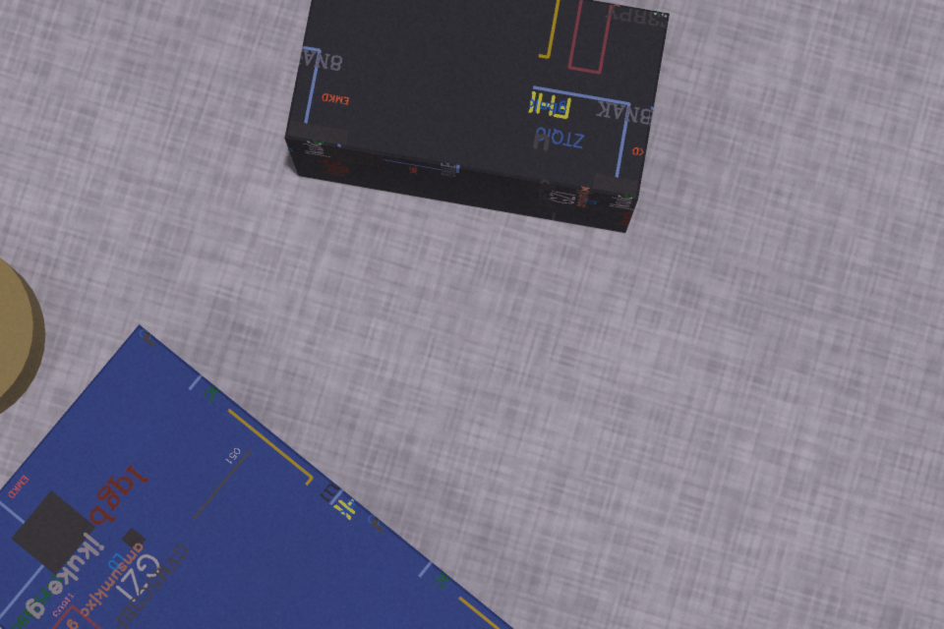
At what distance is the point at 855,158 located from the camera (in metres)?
0.667

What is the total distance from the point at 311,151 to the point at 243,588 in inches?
4.95

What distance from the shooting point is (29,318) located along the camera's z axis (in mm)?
640

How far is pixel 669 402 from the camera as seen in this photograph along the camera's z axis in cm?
65.6

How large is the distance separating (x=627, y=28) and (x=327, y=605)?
0.184 meters

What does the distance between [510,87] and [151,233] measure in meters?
0.124

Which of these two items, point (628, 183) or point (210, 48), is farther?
point (210, 48)

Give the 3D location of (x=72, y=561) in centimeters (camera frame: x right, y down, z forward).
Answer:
(-11.2, 6.9, 61.0)

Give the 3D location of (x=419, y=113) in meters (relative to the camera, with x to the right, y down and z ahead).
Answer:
(-0.015, -0.057, 0.616)

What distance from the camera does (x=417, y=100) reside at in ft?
2.022

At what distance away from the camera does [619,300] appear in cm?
66.1

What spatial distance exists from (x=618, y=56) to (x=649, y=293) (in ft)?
0.263

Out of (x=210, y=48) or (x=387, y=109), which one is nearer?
(x=387, y=109)

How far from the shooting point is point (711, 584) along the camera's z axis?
0.648 m

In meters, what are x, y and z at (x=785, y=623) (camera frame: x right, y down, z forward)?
(0.093, 0.092, 0.646)

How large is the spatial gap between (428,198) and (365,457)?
81 mm

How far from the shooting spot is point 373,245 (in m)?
0.663

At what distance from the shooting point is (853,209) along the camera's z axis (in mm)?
665

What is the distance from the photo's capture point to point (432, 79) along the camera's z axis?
61.7 cm

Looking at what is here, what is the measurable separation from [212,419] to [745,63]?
0.198 meters
